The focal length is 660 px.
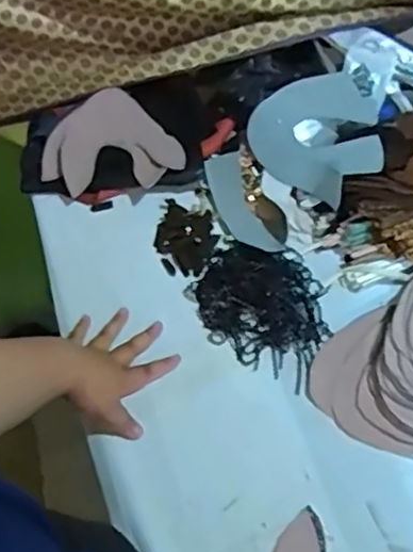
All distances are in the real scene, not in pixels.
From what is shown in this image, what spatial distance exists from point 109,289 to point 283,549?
0.345 metres

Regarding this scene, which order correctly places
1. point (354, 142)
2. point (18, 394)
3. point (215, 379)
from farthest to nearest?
point (354, 142) → point (215, 379) → point (18, 394)

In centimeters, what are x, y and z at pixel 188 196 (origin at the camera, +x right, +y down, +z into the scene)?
(-2.6, -10.8, 89.3)

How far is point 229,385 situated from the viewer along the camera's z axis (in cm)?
76.5

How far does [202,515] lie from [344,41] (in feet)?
2.258

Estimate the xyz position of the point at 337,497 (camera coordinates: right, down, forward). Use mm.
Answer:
(133, 228, 707)

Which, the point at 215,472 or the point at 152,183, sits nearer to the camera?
the point at 215,472

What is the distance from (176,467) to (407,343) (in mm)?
290

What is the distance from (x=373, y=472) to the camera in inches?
28.45

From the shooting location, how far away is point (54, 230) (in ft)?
2.774

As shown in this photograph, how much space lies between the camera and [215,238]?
33.94 inches

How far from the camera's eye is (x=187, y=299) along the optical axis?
814 mm

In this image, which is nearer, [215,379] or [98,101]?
[215,379]

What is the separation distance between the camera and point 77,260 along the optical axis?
821 millimetres

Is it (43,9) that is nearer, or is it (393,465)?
(393,465)

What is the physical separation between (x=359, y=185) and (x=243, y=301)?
205 mm

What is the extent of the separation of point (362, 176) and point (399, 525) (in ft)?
1.329

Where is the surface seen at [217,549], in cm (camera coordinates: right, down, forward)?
(0.9, 27.3, 67.6)

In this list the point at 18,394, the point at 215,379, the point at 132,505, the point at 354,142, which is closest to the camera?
the point at 18,394

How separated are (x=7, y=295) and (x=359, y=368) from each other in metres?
0.875

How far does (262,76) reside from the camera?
0.924 m

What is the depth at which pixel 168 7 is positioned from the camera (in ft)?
2.972

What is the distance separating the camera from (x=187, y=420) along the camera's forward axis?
73.8 cm
